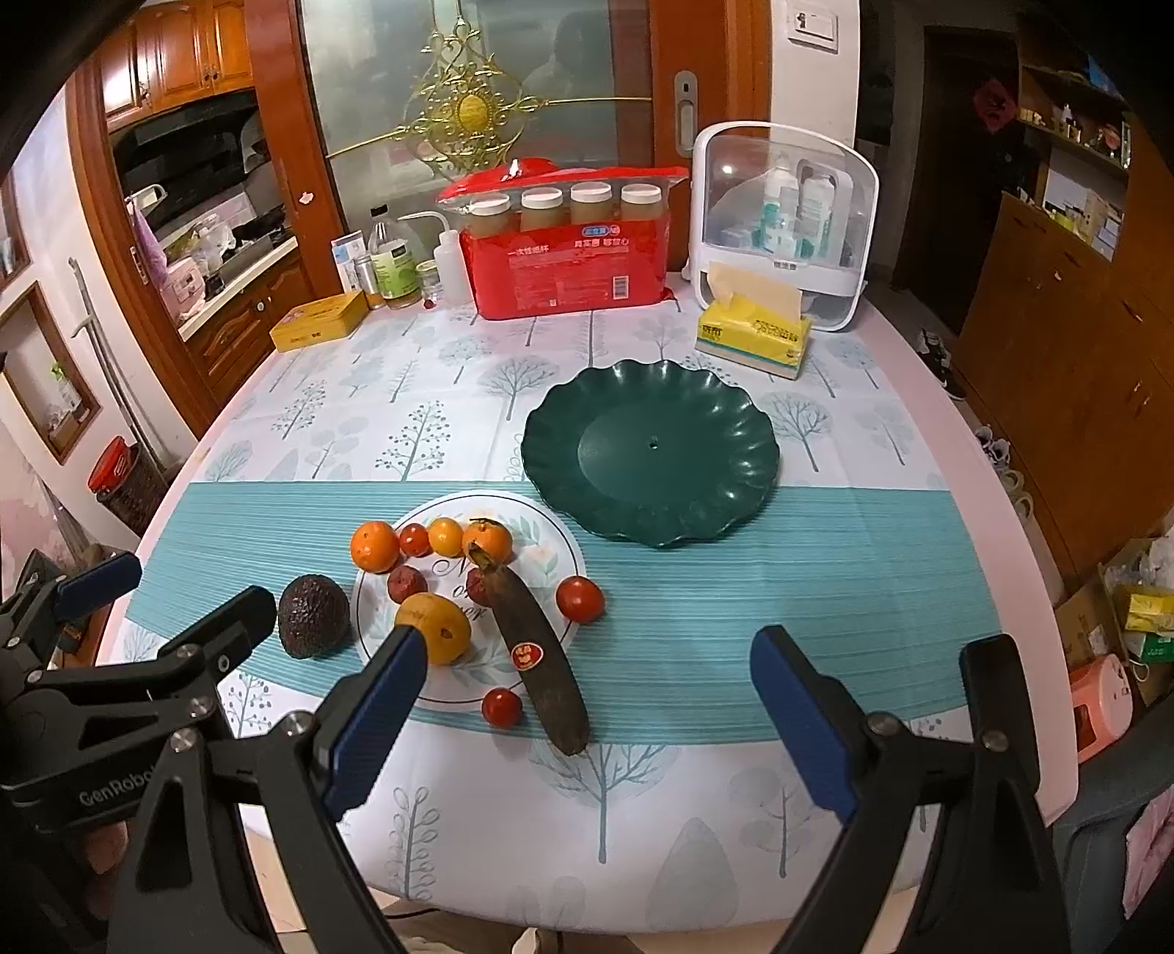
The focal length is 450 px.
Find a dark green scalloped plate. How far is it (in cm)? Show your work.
Pixel: (658, 455)
Edge pixels: (525, 429), (776, 475)
Size in pixels = √((776 − 525)² + (475 − 429)²) = 255 px
Real size ≈ 23.8 cm
Depth = focal length × real size ÷ size in pixels = 450 × 23.8 ÷ 255 = 42.0 cm
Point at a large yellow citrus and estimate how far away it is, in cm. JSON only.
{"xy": [438, 617], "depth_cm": 28.3}
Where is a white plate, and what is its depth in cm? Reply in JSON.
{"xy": [548, 555], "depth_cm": 36.5}
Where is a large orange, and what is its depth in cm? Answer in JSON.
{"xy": [373, 544], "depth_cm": 34.1}
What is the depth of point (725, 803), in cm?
23.3
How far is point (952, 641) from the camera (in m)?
0.275
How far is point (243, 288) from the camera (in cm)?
115.7
